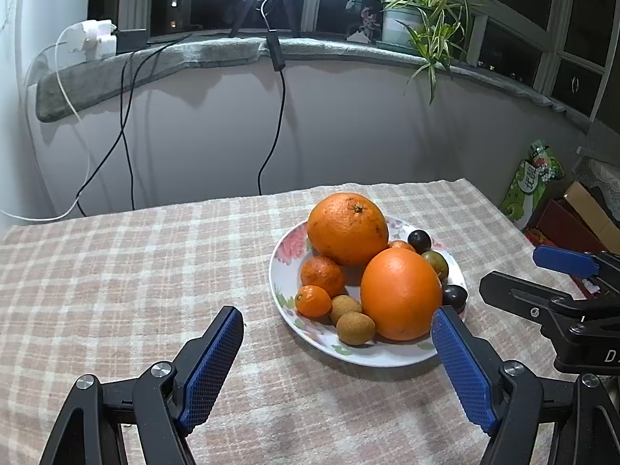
1. How wide is the small round brown fruit near column 355, row 328, for grasping purposes?
(A) 0.05 m
(B) 0.03 m
(B) 0.03 m
2. Which is nearer in depth, the pink-and-white checked cloth near column 381, row 451 or the white floral plate near column 291, row 251?
(A) the pink-and-white checked cloth
(B) the white floral plate
(A) the pink-and-white checked cloth
